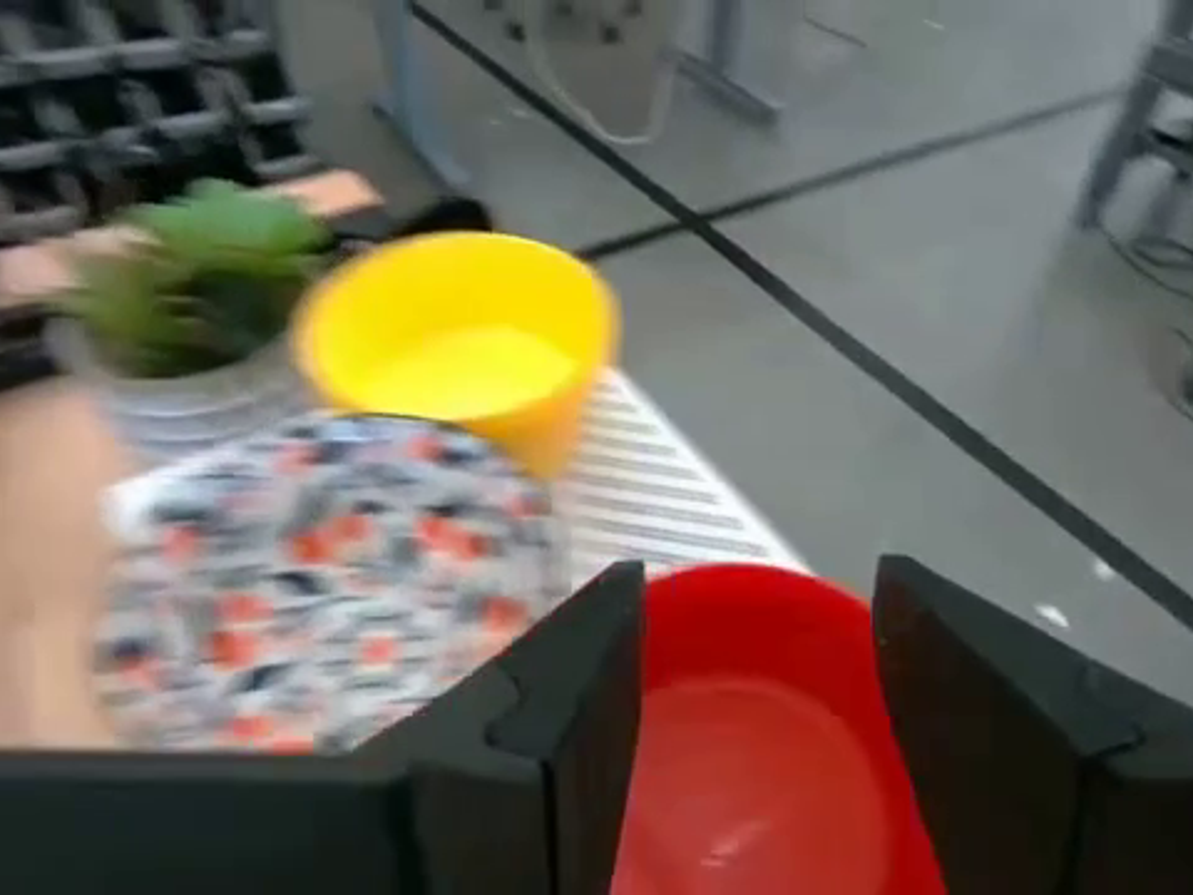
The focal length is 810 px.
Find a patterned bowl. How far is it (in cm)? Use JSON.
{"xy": [341, 563], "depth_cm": 26.9}
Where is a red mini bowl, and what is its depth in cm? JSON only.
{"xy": [774, 811], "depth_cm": 24.5}
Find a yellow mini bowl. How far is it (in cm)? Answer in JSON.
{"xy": [458, 324], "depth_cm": 36.7}
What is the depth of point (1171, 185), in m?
2.609
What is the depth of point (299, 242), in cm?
41.7
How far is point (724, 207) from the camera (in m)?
2.404
